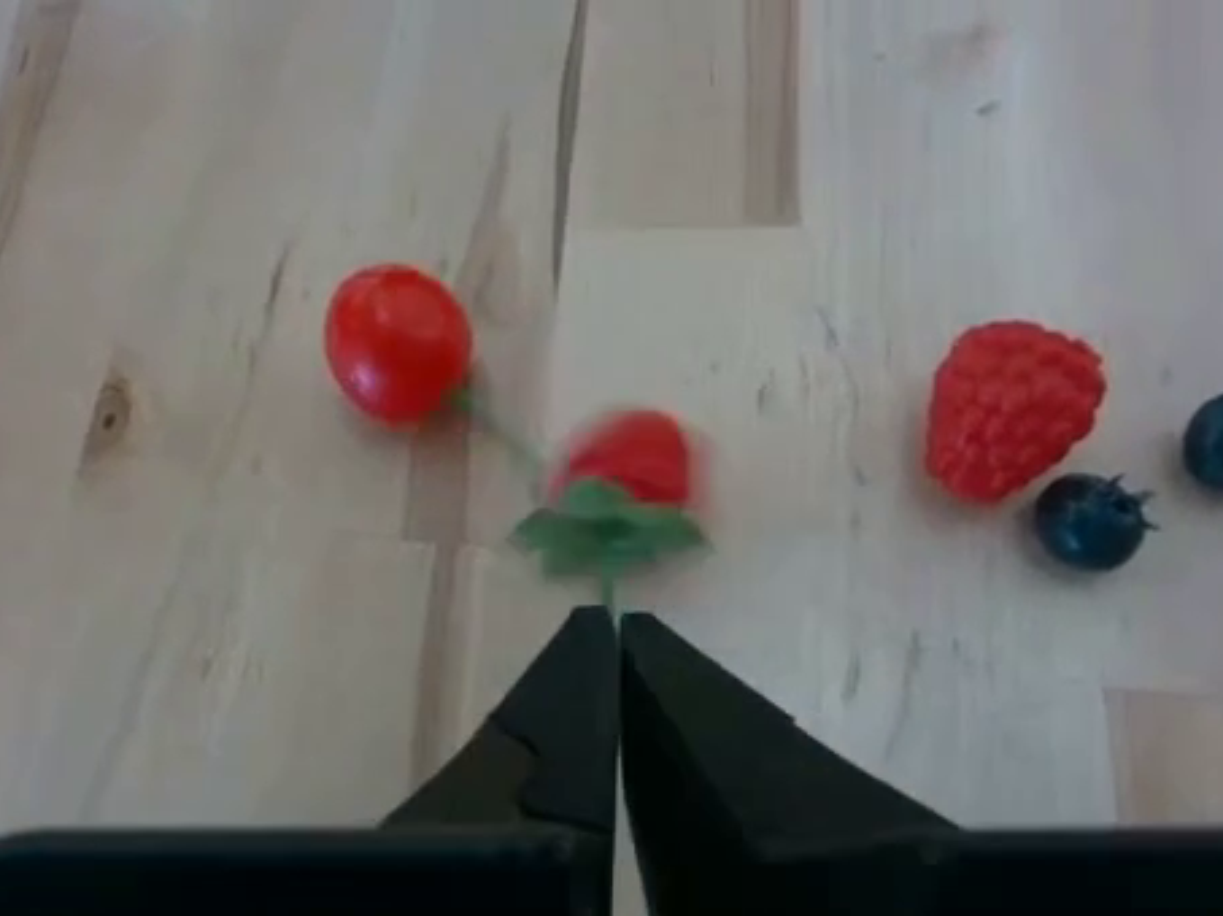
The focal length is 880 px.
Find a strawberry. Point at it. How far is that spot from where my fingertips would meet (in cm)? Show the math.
Where the fingertips would meet: at (615, 647), depth ≈ 11.0 cm
Strawberry: at (627, 466), depth ≈ 14.0 cm
Forward = object depth - fingertip depth = 14.0 - 11.0 = 3.0 cm
Right of the fingertips ≈ 0.5 cm
Down from the fingertips ≈ -2.4 cm
Distance = sqrt(forward^2 + right^2 + down^2) = sqrt(3.0^2 + 0.5^2 + (-2.4)^2) = 3.9 cm
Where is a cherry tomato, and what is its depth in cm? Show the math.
Position in the image: (398, 341)
Edges: (399, 266), (399, 428)
Span in pixels = 428 - 266 = 162 px
Real span ≈ 2.7 cm
Distance from the camera = focal length * real span / span in pixels = 880 * 2.7 / 162 = 14.7 cm
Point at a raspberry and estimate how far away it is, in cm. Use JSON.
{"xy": [1005, 409], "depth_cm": 12.7}
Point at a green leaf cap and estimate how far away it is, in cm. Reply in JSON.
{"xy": [606, 530], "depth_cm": 13.7}
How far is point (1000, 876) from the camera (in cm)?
3.5
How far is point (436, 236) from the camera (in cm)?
16.9
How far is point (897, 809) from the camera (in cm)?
6.1
